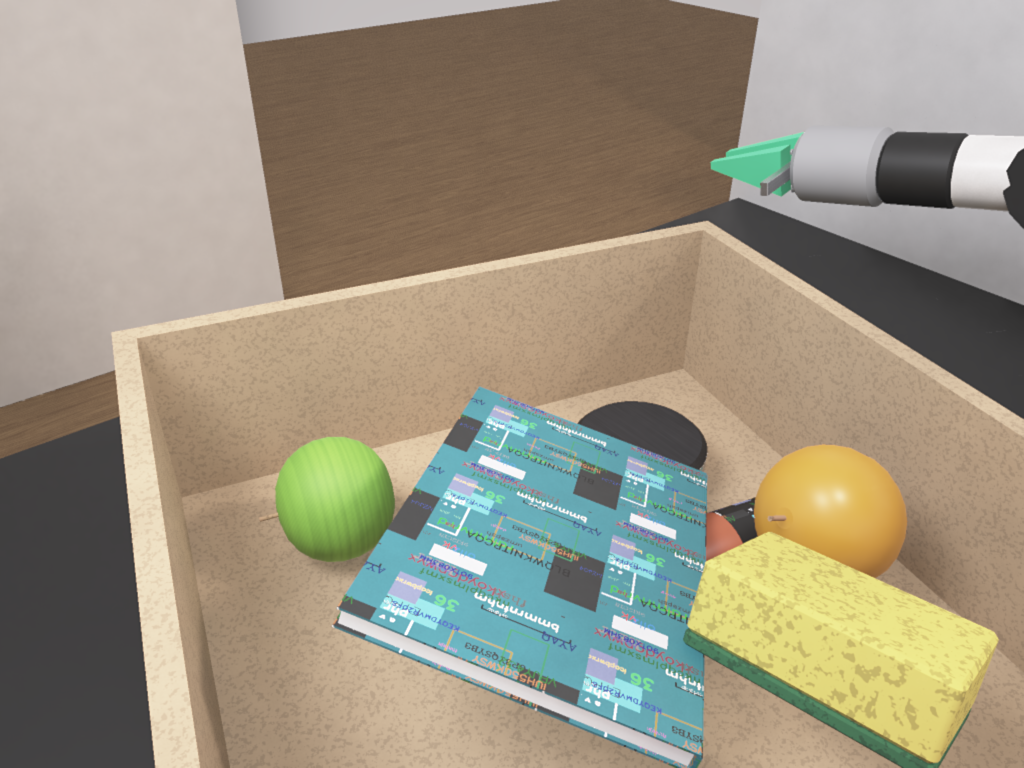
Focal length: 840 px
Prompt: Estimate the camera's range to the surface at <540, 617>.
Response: 330 millimetres

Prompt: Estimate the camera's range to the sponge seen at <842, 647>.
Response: 300 millimetres

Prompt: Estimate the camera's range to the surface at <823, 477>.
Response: 390 millimetres

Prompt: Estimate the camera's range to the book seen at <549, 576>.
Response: 354 millimetres

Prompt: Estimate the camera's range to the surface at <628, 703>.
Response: 304 millimetres

